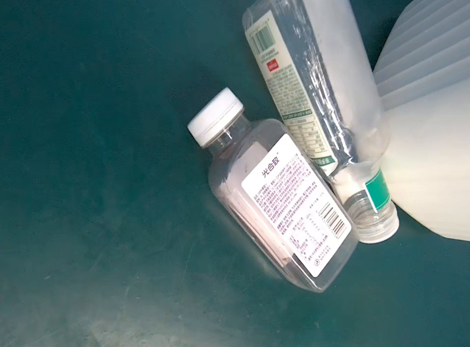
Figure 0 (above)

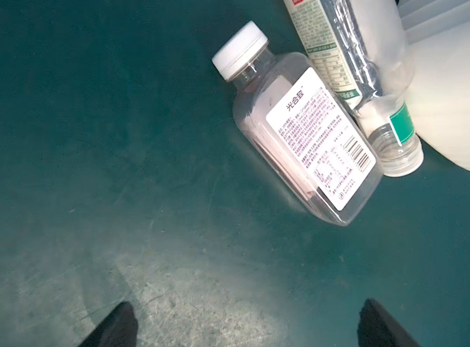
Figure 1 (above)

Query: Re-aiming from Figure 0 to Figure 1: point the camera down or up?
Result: down
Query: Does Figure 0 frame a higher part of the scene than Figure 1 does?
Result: yes
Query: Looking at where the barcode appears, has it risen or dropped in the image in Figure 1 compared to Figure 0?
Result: risen
